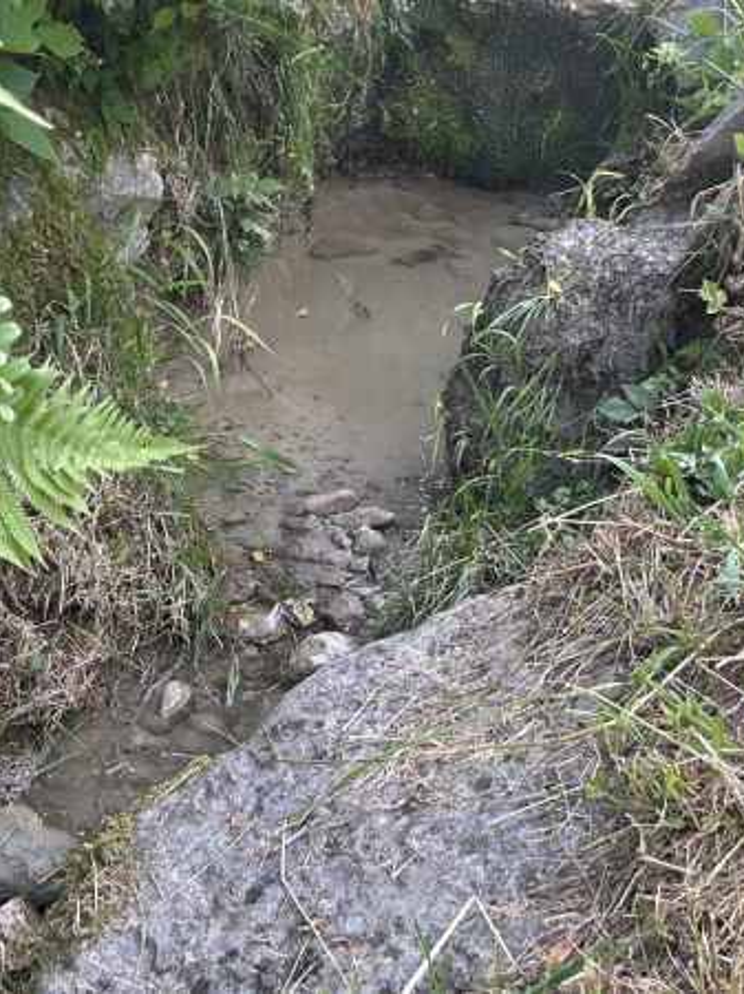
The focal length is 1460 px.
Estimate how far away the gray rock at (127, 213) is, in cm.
350.4
